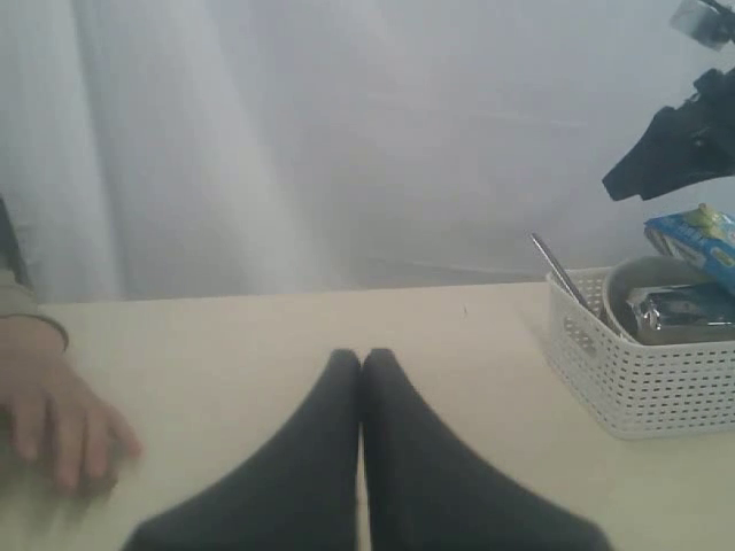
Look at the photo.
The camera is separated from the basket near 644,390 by 43.3 centimetres.
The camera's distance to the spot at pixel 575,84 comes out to 77.7 centimetres.
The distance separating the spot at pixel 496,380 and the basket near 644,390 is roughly 13.9 centimetres.
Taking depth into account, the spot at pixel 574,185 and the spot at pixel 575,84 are 16.0 centimetres apart.
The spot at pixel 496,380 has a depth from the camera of 54.0 centimetres.
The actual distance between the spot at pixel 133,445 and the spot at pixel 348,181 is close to 47.4 centimetres.
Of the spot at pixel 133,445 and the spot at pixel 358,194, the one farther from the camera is the spot at pixel 358,194.
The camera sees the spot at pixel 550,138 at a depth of 81.9 centimetres.
